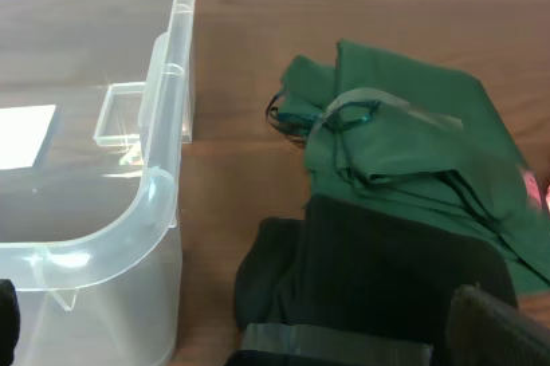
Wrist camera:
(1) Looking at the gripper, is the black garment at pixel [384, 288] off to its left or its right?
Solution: right
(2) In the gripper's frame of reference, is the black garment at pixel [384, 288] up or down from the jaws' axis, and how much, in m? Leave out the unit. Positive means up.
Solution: -0.063
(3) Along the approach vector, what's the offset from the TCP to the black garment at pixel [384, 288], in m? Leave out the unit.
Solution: 0.082
